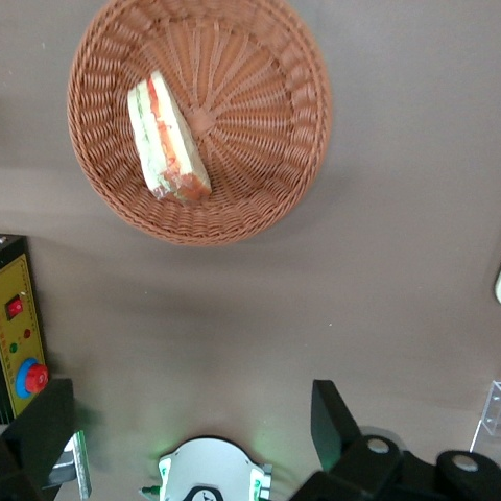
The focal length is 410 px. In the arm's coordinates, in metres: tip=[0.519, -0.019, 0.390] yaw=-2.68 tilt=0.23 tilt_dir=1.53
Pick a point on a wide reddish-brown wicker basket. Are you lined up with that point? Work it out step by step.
Wide reddish-brown wicker basket: pixel (255, 176)
Spot straight below the gripper: (247, 190)
Gap right in the picture: about 0.010 m
Gap up in the picture: about 0.017 m
Picture right, in the arm's axes = (cos(yaw), sin(yaw)) = (cos(-2.68), sin(-2.68)) = (-0.895, -0.445)
Picture up, in the arm's axes = (-sin(yaw), cos(yaw)) = (0.445, -0.895)
Move = gap right * picture right + gap up * picture up = 0.010 * (-0.895, -0.445) + 0.017 * (0.445, -0.895) = (-0.001, -0.020) m
New position = tip + move = (0.519, -0.019) + (-0.001, -0.020) = (0.518, -0.039) m
Length of the move = sqrt((-0.001)^2 + (-0.020)^2) = 0.02002 m
Lined up (within 0.02 m)? 0.02002 >= 0.02, so no
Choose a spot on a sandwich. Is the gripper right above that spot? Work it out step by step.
Sandwich: pixel (166, 141)
Spot straight below the gripper: (247, 190)
Gap right in the picture: about -0.078 m
Gap up in the picture: about 0.069 m
Picture right, in the arm's axes = (cos(yaw), sin(yaw)) = (cos(-2.68), sin(-2.68)) = (-0.895, -0.445)
Picture up, in the arm's axes = (-sin(yaw), cos(yaw)) = (0.445, -0.895)
Move = gap right * picture right + gap up * picture up = -0.078 * (-0.895, -0.445) + 0.069 * (0.445, -0.895) = (0.101, -0.027) m
New position = tip + move = (0.519, -0.019) + (0.101, -0.027) = (0.620, -0.046) m
Length of the move = sqrt(0.101^2 + (-0.027)^2) = 0.105 m
Lined up (within 0.02 m)? 0.105 >= 0.02, so no
